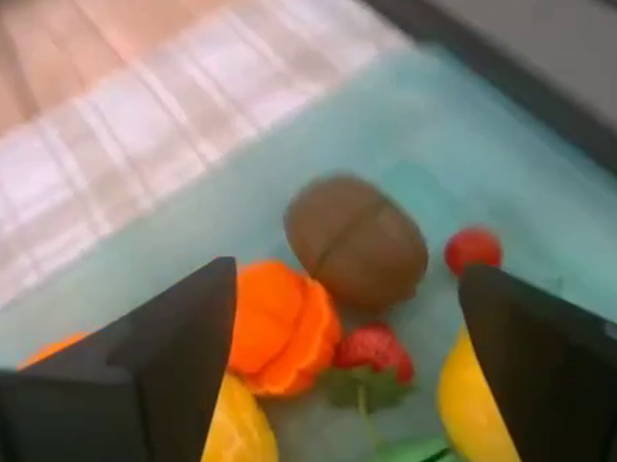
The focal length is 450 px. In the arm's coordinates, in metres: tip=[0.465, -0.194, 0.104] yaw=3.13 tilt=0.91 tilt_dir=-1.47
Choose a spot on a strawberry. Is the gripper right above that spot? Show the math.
Strawberry: pixel (370, 350)
Spot straight below the gripper: (363, 368)
Gap right in the picture ≈ 0.003 m
Gap up in the picture ≈ 0.007 m
Picture right, in the arm's axes = (cos(yaw), sin(yaw)) = (cos(3.13), sin(3.13)) = (-1.000, 0.012)
Picture up, in the arm's axes = (-sin(yaw), cos(yaw)) = (-0.012, -1.000)
Move = gap right × picture right + gap up × picture up = 0.003 × (-1.000, 0.012) + 0.007 × (-0.012, -1.000) = (-0.003, -0.007) m
Target = tip + move = (0.465, -0.194) + (-0.003, -0.007) = (0.462, -0.201) m
Length of the move = √((-0.003)² + (-0.007)²) = 0.008 m
Lined up (within 0.02 m)? 0.008 < 0.02, so yes
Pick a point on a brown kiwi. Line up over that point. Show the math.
Brown kiwi: pixel (358, 242)
Spot straight below the gripper: (363, 368)
Gap right in the picture ≈ 0.002 m
Gap up in the picture ≈ 0.041 m
Picture right, in the arm's axes = (cos(yaw), sin(yaw)) = (cos(3.13), sin(3.13)) = (-1.000, 0.012)
Picture up, in the arm's axes = (-sin(yaw), cos(yaw)) = (-0.012, -1.000)
Move = gap right × picture right + gap up × picture up = 0.002 × (-1.000, 0.012) + 0.041 × (-0.012, -1.000) = (-0.002, -0.041) m
Target = tip + move = (0.465, -0.194) + (-0.002, -0.041) = (0.463, -0.235) m
Length of the move = √((-0.002)² + (-0.041)²) = 0.041 m
Already lined up (within 0.02 m)? 0.041 ≥ 0.02, so no
